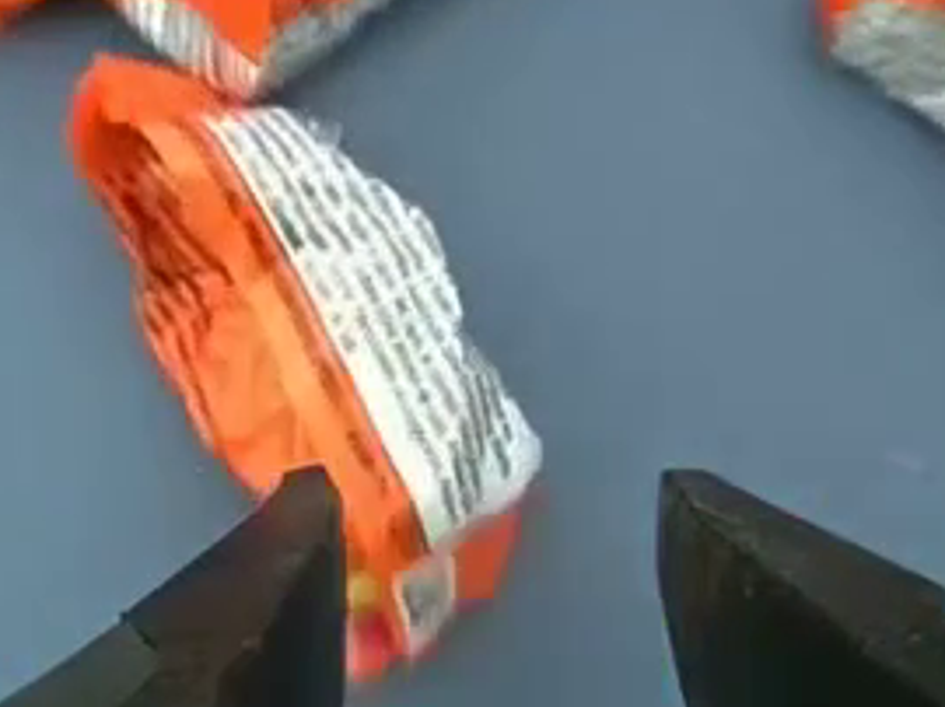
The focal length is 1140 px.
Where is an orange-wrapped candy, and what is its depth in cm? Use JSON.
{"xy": [309, 369], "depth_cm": 12.6}
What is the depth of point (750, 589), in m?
0.08
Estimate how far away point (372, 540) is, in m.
0.12
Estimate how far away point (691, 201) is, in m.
0.15
